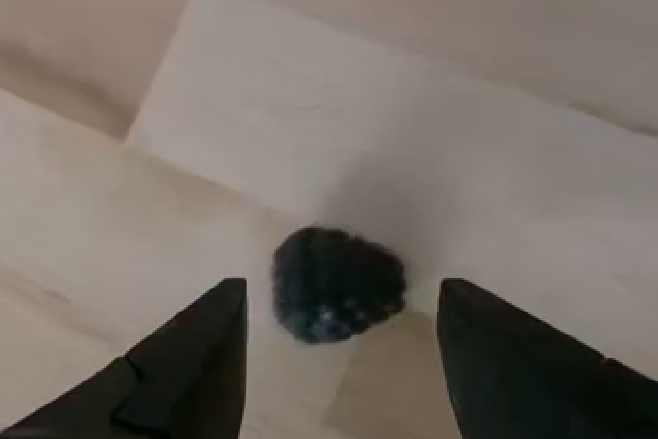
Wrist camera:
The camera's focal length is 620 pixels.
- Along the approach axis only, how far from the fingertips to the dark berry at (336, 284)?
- Roughly 7 millimetres.
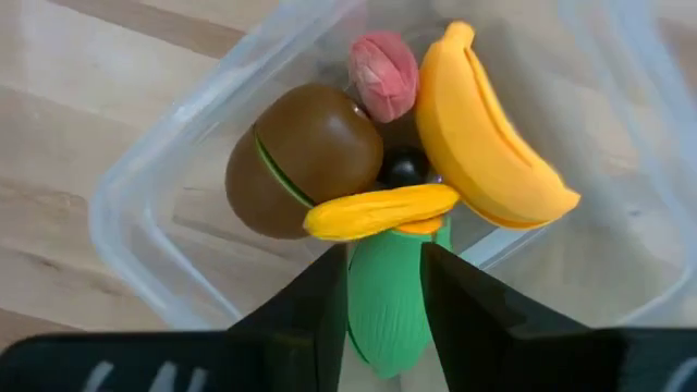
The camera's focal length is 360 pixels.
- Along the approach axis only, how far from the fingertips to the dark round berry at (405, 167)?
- Roughly 48 millimetres.
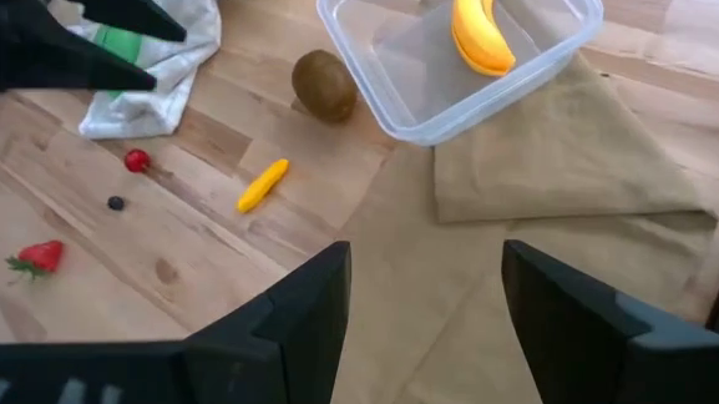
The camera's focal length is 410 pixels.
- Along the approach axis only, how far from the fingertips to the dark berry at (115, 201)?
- Roughly 295 millimetres.
